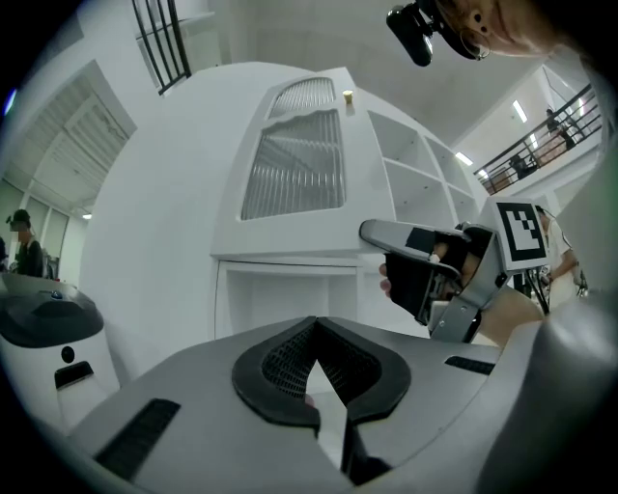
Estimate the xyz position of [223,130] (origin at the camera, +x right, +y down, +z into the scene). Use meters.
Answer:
(-0.479, -0.628, 0.593)

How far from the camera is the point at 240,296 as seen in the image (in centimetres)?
31.6

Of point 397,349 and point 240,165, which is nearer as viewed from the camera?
point 397,349

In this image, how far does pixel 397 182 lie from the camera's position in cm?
46.3

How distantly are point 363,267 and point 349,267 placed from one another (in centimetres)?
3.2

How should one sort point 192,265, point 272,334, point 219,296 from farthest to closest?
point 192,265 → point 219,296 → point 272,334

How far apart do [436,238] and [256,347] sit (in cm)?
15.4

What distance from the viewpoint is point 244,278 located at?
351 millimetres

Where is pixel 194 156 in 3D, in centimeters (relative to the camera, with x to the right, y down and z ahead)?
(-57.9, -44.3, 53.5)

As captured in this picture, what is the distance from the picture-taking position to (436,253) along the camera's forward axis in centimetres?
10.4

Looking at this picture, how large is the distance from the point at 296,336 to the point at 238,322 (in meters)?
0.290

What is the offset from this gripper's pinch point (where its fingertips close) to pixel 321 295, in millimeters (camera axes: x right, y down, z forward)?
(22, 111, 360)

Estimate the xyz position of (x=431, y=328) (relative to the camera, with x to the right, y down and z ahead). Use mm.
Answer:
(107, 74, 99)

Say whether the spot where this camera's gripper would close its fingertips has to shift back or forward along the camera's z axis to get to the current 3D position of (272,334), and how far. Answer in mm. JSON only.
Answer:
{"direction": "back", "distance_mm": 32}

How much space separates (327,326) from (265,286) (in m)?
0.397

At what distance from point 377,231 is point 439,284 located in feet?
0.273

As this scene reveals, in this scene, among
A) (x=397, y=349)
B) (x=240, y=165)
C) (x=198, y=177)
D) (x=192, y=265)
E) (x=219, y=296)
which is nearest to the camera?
(x=397, y=349)

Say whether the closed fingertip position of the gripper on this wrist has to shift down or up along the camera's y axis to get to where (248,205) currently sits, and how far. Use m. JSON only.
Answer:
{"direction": "up", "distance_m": 0.131}

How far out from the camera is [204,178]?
51.6 centimetres

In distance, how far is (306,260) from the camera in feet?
0.886

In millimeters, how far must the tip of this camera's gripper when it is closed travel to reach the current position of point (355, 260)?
194

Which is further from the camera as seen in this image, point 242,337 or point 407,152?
point 407,152

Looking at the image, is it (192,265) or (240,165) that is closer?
(240,165)

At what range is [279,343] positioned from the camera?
0.221 feet

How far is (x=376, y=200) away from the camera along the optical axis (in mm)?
168

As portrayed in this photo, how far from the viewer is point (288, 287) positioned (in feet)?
1.504

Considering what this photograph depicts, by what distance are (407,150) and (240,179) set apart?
30.59 inches
